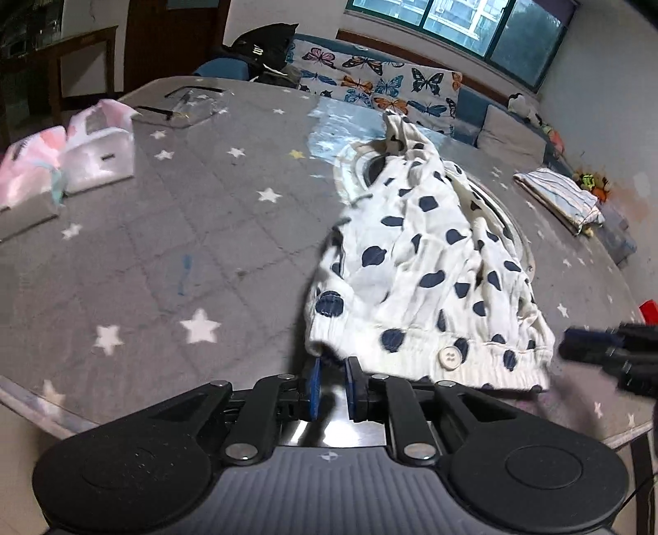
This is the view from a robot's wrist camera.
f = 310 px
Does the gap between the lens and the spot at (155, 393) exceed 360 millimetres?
no

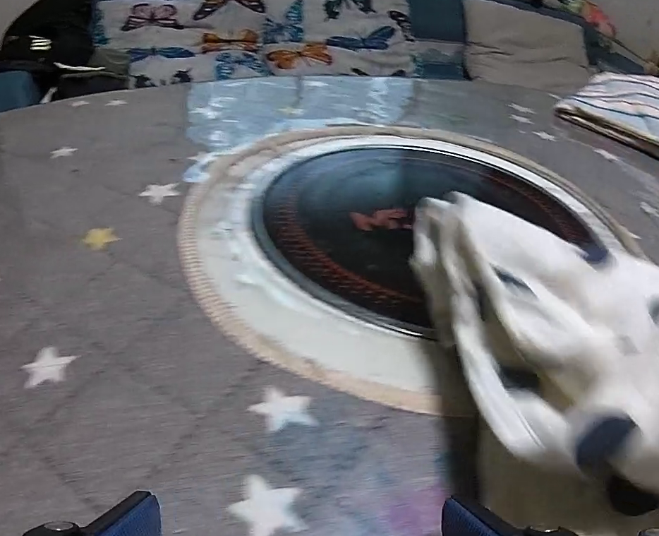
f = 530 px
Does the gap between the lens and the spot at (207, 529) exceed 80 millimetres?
yes

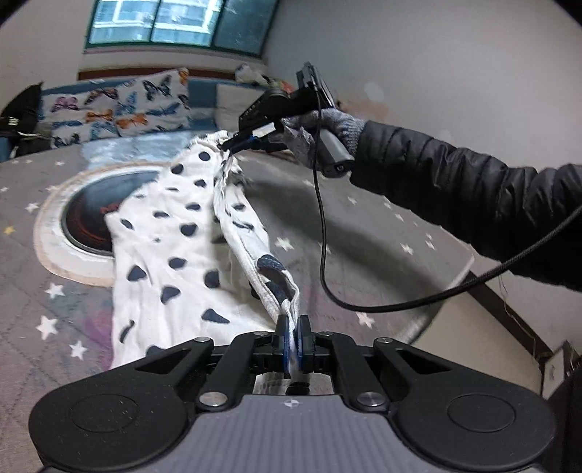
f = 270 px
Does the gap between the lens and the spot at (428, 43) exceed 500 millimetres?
yes

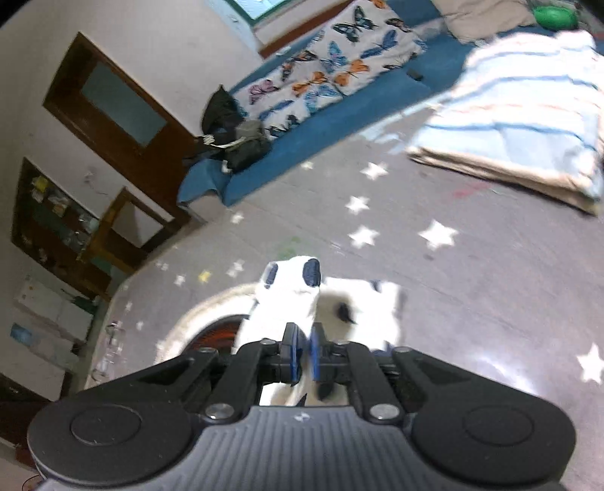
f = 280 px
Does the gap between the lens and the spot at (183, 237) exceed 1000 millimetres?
yes

